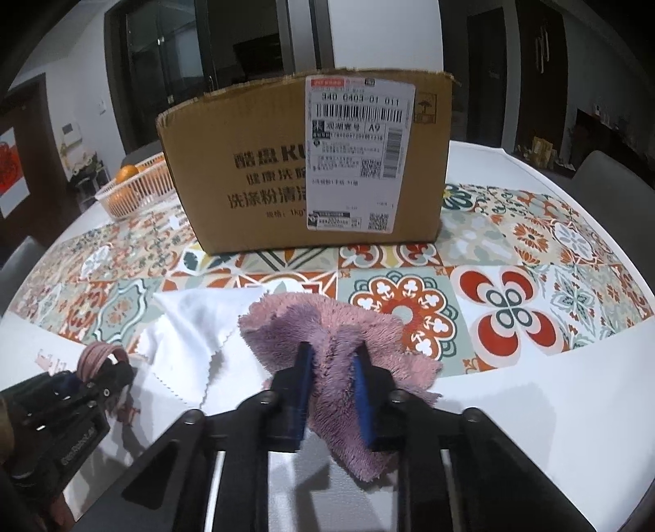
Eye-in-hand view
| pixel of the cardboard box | (x=299, y=164) |
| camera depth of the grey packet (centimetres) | Not found |
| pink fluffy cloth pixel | (x=348, y=327) |
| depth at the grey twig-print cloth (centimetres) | Not in this picture |
